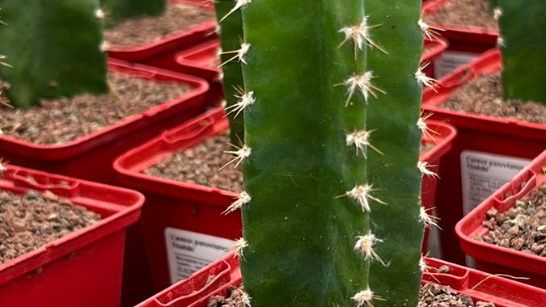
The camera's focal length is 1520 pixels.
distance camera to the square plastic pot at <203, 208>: 509mm
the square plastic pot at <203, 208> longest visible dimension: 105mm
